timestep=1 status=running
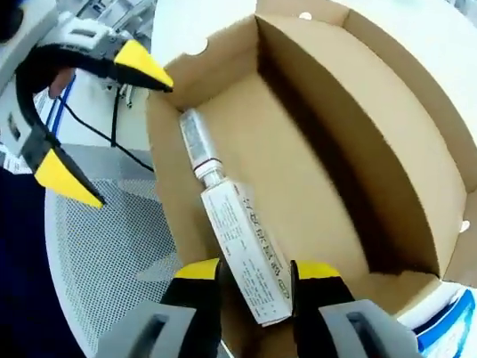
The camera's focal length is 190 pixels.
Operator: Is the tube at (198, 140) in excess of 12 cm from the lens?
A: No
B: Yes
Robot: B
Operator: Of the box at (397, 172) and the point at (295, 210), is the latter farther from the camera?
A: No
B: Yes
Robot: B
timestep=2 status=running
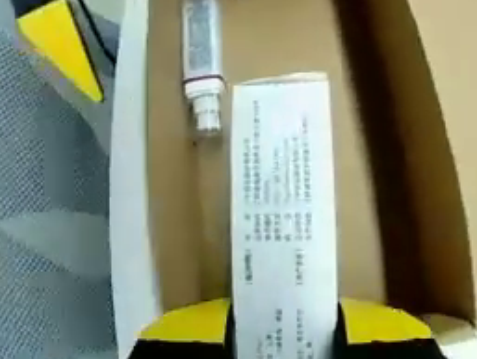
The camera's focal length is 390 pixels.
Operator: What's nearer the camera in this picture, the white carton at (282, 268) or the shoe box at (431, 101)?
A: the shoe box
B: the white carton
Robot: B
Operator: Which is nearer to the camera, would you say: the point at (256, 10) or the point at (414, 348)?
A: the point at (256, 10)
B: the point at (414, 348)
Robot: B
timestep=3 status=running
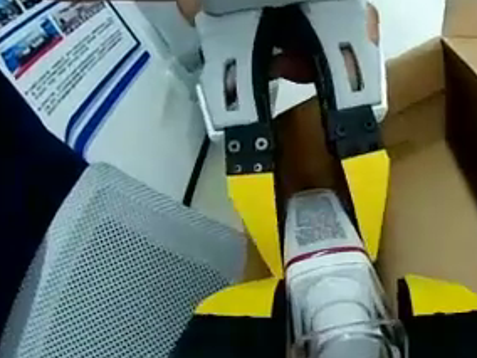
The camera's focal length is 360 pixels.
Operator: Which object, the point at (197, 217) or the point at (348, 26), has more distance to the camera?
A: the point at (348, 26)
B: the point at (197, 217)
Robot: B
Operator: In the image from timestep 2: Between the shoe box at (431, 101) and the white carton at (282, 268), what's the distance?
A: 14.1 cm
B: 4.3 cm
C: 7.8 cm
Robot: A
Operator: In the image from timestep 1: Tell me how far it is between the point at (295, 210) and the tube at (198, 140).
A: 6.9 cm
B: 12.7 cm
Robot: B
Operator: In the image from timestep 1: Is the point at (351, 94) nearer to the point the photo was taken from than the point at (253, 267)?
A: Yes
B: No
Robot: A
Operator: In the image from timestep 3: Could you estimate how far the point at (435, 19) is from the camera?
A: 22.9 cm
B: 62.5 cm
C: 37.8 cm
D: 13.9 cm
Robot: C
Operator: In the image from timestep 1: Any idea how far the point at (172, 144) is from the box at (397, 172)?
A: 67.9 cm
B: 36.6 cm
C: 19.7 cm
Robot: C
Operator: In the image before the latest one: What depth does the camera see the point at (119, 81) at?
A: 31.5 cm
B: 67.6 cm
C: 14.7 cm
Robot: A
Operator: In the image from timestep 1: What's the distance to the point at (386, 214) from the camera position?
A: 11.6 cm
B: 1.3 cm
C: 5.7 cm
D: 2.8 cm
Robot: A
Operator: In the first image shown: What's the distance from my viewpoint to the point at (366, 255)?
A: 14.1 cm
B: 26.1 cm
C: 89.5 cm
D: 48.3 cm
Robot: A
